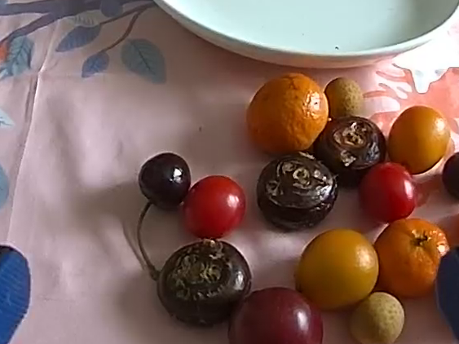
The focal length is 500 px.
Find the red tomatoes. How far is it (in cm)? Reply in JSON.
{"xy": [214, 205], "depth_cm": 23.2}
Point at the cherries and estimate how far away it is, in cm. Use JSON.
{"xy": [165, 179], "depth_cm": 23.9}
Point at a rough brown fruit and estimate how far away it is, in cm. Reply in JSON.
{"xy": [205, 281], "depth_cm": 20.7}
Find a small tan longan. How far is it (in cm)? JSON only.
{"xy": [376, 319], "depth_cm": 19.7}
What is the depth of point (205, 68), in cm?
32.2
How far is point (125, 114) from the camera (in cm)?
29.4
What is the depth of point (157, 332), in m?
0.21
